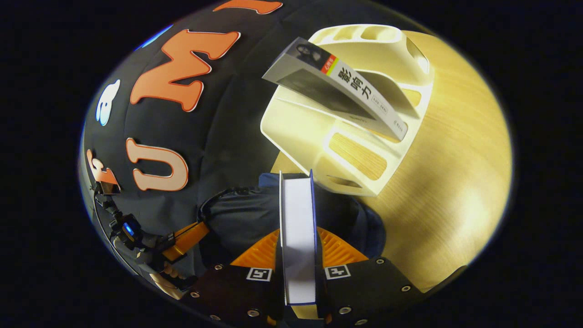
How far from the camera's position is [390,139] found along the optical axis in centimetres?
23.1

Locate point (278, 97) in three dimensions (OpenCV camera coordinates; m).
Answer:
(-0.029, -0.174, 0.284)

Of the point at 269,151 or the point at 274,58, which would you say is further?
the point at 269,151

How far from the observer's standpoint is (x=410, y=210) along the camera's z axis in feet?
0.607

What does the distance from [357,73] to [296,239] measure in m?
0.205

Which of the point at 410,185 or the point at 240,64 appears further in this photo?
the point at 240,64

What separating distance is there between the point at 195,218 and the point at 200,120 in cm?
55.5

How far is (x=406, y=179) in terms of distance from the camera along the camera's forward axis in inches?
7.79

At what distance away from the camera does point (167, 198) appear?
18.48 inches

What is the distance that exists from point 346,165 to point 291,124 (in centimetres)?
16.8

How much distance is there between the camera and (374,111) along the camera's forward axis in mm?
157

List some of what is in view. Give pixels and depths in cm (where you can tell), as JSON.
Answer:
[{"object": "bag", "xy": [241, 214]}, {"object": "bookshelf", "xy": [314, 136], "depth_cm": 36.9}, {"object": "blue-covered book", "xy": [298, 218], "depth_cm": 13.1}]

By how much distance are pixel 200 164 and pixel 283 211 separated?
0.512 m

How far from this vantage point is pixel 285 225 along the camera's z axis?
0.127 meters

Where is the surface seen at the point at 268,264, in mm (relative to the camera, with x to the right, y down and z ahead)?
(-16, 73, 78)

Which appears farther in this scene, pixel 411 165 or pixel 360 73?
pixel 411 165

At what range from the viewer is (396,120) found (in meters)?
0.176

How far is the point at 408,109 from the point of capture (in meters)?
0.166
